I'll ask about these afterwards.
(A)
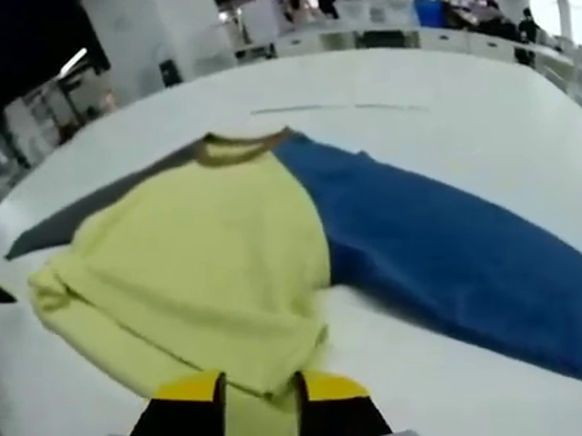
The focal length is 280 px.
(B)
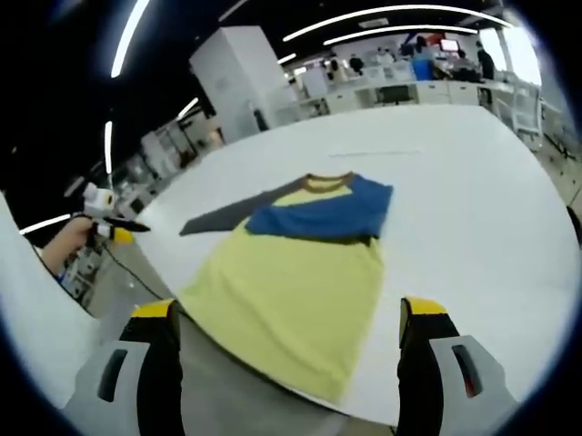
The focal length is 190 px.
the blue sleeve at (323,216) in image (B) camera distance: 376 mm
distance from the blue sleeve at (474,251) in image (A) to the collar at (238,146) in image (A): 289 mm
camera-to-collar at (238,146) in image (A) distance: 345 mm
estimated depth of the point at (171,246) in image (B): 578 mm
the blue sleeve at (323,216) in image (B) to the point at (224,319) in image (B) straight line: 266 mm
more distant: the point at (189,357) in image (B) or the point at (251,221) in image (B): the point at (251,221) in image (B)
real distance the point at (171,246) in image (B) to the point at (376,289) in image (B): 629 mm
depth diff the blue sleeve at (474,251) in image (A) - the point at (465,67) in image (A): -373 mm
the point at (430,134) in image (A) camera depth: 283 mm
